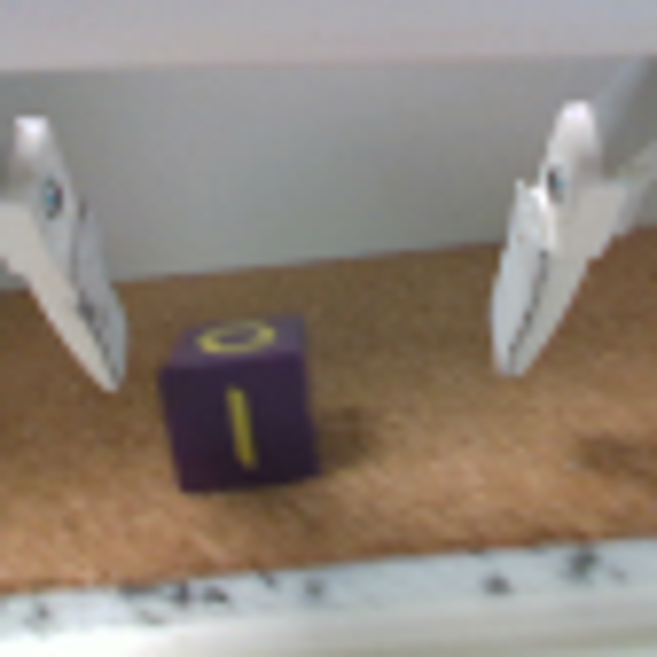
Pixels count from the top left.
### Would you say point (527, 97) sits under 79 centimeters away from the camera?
yes

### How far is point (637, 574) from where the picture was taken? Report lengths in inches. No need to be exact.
Roughly 7 inches from the viewpoint.

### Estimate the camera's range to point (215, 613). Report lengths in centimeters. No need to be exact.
17 centimeters from the camera.

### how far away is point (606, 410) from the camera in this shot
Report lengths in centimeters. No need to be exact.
Roughly 22 centimeters from the viewpoint.

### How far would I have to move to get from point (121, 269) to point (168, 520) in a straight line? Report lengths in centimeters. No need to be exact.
Around 27 centimeters, point to point.

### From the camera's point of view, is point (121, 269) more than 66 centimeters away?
no

